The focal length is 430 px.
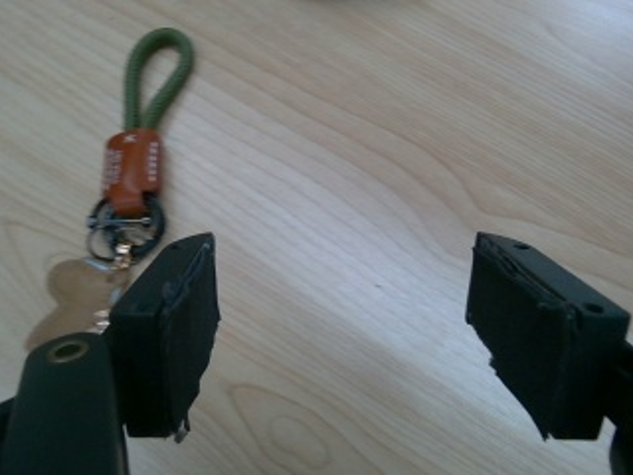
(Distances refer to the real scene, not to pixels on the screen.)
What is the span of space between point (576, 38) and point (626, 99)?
4.0cm

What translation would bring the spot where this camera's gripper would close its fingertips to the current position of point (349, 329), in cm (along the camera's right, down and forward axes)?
(0.7, 3.0, 5.9)

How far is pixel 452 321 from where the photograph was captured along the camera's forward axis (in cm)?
17.2

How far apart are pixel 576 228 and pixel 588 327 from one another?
0.450ft

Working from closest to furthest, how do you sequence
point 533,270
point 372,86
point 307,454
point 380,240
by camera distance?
point 533,270
point 307,454
point 380,240
point 372,86

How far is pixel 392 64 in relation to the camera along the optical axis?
0.702 ft

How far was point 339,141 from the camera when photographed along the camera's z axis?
0.200m

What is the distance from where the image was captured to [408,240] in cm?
18.3

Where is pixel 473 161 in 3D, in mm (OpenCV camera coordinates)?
(71, -34, 195)

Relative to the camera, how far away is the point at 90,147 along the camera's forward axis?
7.97 inches

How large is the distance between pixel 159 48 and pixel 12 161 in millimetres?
91

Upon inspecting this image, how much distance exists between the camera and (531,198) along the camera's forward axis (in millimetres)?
189

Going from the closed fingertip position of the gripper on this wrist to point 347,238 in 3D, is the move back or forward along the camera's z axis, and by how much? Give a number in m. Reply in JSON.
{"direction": "forward", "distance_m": 0.072}

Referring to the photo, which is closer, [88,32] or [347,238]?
[347,238]

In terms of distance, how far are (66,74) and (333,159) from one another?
0.147 metres

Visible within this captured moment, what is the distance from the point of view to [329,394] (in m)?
0.164

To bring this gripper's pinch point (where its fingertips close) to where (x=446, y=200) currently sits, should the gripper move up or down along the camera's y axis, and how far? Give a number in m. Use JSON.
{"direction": "up", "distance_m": 0.022}

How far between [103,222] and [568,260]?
7.65 inches

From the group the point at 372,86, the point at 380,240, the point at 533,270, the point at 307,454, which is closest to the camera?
the point at 533,270

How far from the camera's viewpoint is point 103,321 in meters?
0.170

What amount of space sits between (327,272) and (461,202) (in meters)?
0.066

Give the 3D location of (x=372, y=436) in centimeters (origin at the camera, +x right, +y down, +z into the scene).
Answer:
(2.1, 7.3, 15.9)

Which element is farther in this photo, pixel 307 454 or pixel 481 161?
pixel 481 161

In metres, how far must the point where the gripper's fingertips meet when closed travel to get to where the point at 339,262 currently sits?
0.069

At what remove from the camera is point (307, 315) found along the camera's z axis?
174mm

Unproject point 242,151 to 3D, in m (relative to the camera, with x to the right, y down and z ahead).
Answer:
(-0.035, -0.040, 0.199)

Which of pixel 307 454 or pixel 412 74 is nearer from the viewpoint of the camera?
pixel 307 454
